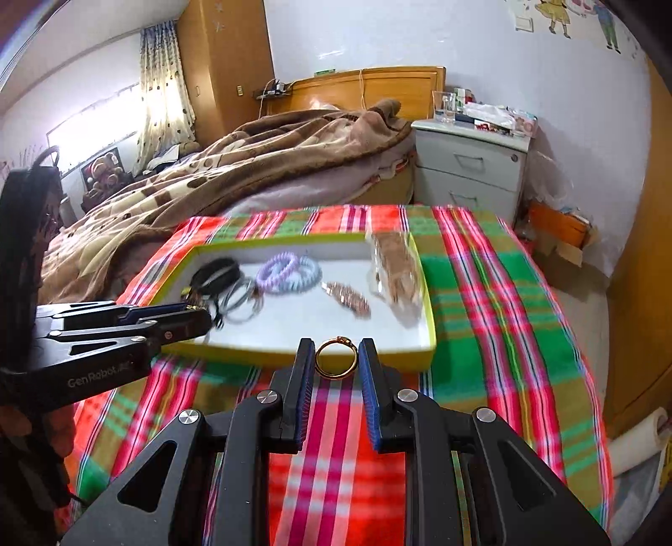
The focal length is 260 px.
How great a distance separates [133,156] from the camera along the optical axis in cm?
160.7

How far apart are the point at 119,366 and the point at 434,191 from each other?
94.6 cm

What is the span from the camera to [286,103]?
5.169ft

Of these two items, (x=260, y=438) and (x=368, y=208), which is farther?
(x=368, y=208)

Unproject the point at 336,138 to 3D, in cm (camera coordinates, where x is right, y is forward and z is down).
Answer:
(0.8, 95.5, -59.5)

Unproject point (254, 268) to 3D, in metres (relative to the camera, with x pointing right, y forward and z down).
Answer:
(-0.097, 0.304, -0.016)

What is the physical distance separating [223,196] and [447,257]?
0.513 m

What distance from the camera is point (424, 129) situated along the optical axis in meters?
0.713

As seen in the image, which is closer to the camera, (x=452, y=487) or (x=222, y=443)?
(x=452, y=487)

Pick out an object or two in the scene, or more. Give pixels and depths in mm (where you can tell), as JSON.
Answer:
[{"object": "brown blanket", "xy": [235, 177], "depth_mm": 581}, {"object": "gold ring", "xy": [336, 359]}, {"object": "grey nightstand", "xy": [471, 168], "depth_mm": 688}]

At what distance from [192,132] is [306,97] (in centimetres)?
132.3

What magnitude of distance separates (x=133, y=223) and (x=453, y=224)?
2.687 ft

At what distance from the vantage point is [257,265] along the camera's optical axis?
1.011 feet

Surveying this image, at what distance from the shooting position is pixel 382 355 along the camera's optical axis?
16.8cm

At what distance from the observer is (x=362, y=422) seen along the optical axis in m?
0.160

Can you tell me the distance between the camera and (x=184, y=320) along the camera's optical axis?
0.142 meters

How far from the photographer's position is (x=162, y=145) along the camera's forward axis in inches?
72.06

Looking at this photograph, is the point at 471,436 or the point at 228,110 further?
the point at 228,110
